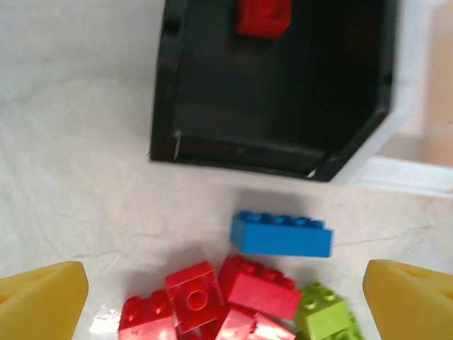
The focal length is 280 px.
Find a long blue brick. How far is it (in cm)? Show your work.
Pixel: (260, 234)
Opposite edges: (231, 231), (332, 241)
Span in pixels = sqrt((332 - 231)**2 + (241 - 231)**2) = 101 px
True span ~ 6.8 cm
Distance from the camera = focal length * true span / span in pixels = 280 * 6.8 / 101 = 18.9 cm
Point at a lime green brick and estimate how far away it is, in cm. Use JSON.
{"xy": [321, 316], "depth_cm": 18.6}
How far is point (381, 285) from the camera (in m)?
0.085
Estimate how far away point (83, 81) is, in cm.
18.0
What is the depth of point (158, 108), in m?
0.141
